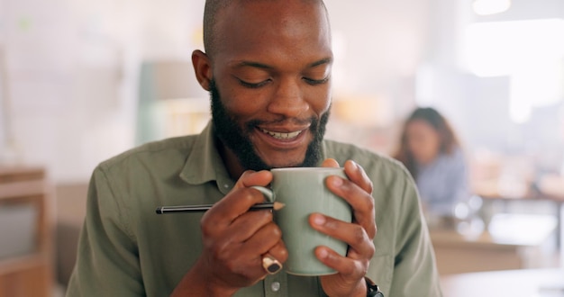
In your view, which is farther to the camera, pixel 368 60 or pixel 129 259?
pixel 368 60

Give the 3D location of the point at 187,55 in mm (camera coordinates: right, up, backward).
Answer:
(-764, 757, -5312)

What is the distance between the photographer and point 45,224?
334cm

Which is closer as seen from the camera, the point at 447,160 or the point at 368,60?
the point at 447,160

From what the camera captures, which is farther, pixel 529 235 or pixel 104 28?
pixel 104 28

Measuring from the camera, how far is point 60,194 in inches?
158

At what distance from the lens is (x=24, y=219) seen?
320 cm

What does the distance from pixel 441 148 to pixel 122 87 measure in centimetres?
224

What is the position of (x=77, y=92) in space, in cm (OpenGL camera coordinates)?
(-134, 37, -427)

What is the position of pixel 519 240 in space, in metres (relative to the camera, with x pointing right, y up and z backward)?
(1.07, -0.42, -2.96)

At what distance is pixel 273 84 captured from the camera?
2.94ft

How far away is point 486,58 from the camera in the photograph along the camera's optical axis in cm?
631

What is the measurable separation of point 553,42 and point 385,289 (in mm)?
5571

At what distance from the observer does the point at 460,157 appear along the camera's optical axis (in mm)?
4098

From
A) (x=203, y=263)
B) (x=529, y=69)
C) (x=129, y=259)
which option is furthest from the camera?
(x=529, y=69)

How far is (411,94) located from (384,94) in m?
0.29

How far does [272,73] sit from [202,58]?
0.67ft

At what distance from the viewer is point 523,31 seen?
20.1ft

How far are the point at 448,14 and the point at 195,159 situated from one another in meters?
5.85

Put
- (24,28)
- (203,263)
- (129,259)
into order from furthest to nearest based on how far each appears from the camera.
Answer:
(24,28) > (129,259) > (203,263)

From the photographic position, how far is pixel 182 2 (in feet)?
17.4

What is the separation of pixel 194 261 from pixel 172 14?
14.3 ft

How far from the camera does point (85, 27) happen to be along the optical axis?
4301 millimetres
